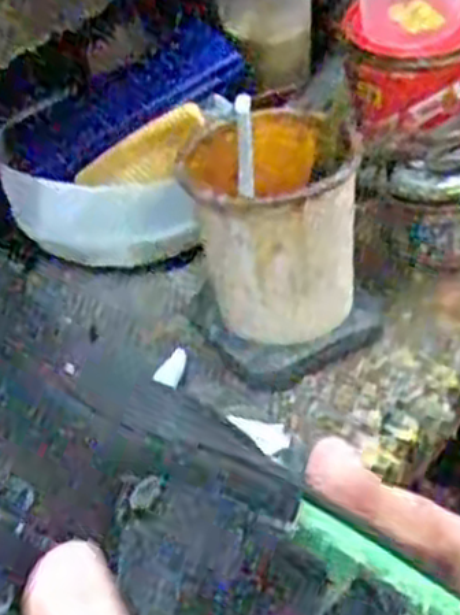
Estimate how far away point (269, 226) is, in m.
0.500
